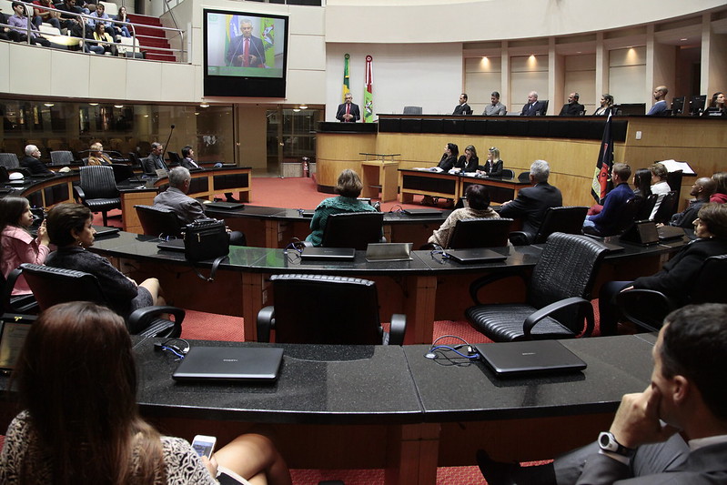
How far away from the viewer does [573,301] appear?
2.85 meters

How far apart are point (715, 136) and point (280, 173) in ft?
37.1

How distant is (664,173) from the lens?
6.14 meters

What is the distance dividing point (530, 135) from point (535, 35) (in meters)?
3.75

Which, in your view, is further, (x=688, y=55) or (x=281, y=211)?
(x=688, y=55)

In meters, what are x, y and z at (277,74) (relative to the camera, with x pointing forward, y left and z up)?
(14.28, 2.22, 4.33)

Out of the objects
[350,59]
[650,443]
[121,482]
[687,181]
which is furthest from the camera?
[350,59]

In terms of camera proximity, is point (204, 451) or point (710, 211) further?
point (710, 211)

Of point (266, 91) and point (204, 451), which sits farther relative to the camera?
point (266, 91)

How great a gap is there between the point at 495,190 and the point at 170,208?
6.07m

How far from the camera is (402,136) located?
12.5 m

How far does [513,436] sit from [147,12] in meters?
18.0

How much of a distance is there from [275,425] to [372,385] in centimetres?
43

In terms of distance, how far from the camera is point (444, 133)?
1194 cm

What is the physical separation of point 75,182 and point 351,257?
657 cm

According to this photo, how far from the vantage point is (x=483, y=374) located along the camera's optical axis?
6.45 feet

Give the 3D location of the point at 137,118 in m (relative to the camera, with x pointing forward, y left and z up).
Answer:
(13.97, 5.68, 3.11)

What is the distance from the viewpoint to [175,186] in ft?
17.3

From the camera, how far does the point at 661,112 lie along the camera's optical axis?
874 cm

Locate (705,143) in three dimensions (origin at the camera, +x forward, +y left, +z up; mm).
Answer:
(8172, -5035, 1460)

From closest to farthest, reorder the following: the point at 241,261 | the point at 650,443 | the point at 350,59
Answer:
the point at 650,443
the point at 241,261
the point at 350,59

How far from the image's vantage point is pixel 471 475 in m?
2.61

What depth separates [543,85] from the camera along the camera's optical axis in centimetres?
1395
